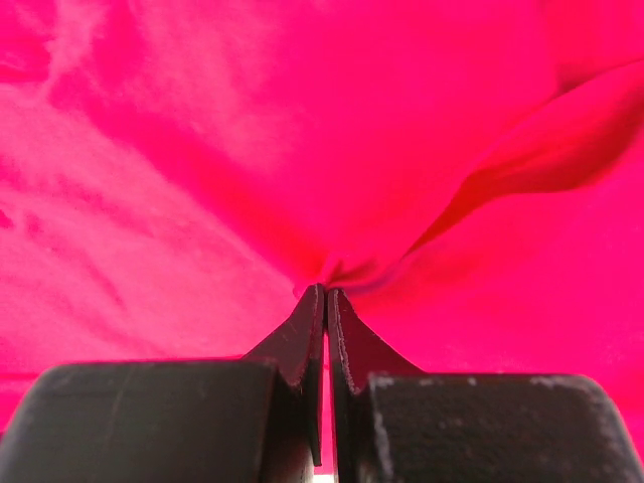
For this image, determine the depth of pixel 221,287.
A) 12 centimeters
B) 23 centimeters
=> B)
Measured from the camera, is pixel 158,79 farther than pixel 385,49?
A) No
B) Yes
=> B)
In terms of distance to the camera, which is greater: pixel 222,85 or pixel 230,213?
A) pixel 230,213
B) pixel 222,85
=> A)
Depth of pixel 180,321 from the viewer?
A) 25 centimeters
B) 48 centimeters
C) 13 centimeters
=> A)
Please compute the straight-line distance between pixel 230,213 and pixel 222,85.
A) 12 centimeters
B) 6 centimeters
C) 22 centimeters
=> B)
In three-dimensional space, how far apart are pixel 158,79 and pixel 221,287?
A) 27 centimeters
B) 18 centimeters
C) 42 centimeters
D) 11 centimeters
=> D)
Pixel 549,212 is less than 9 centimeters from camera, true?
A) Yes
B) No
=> B)
